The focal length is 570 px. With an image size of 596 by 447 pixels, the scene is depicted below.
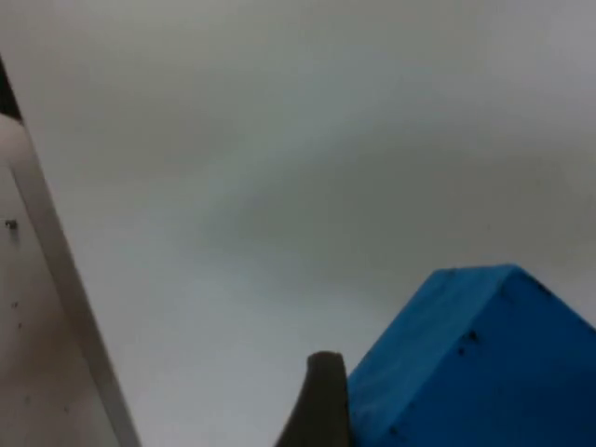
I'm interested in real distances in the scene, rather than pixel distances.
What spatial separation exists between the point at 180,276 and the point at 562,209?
164 mm

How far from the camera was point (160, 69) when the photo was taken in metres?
0.23

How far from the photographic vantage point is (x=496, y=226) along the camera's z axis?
243 millimetres

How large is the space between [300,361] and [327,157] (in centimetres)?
8.7

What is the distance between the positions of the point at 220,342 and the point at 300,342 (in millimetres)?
34

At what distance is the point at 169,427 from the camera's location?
0.785 feet

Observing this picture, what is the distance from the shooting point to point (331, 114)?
23.3 cm

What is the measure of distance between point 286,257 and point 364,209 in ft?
0.13

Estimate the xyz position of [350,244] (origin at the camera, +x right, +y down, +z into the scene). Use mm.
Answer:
(23, 2, 239)

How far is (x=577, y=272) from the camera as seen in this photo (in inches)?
9.75

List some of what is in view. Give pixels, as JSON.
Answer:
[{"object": "single blue block", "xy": [466, 364]}]

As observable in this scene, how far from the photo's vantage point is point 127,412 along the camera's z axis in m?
0.24

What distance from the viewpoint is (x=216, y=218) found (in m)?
0.23

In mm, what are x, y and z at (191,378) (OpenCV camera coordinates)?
(-44, 58, 238)

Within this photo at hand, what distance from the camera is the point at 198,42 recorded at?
22.7 cm
